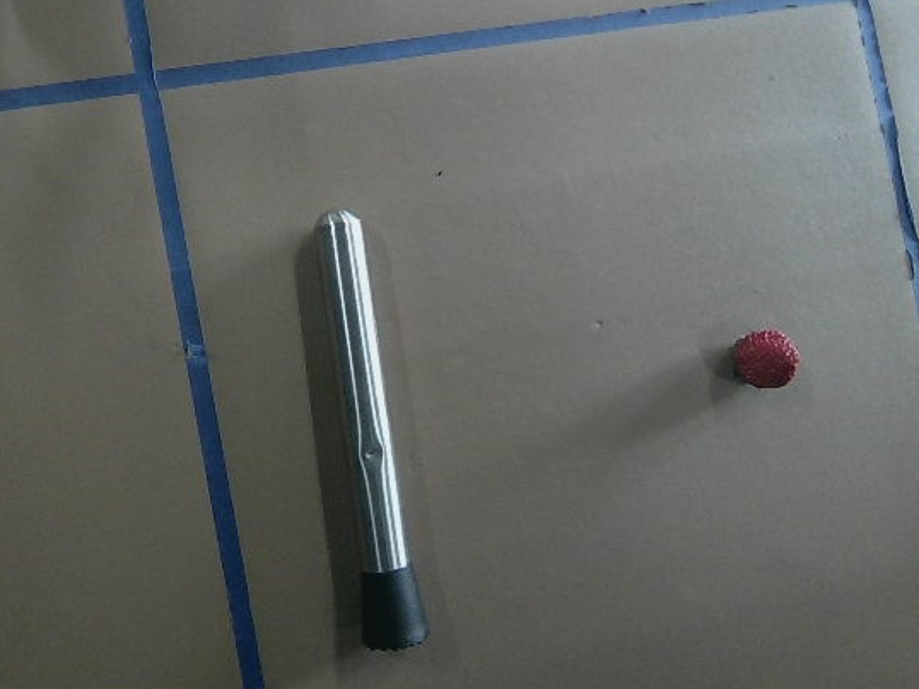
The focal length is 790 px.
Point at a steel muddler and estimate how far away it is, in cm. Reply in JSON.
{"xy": [366, 435], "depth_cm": 38.0}
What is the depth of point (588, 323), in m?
0.42
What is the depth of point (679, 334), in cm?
42.5
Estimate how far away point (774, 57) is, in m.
0.45
